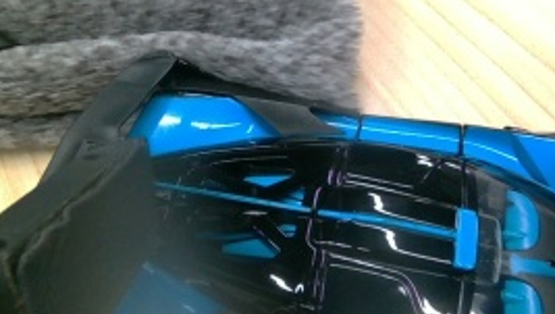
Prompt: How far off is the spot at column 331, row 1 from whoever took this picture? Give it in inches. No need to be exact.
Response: 5

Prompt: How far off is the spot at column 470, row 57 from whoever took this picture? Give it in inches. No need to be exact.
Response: 5

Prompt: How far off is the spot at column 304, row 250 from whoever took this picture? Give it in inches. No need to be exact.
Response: 3

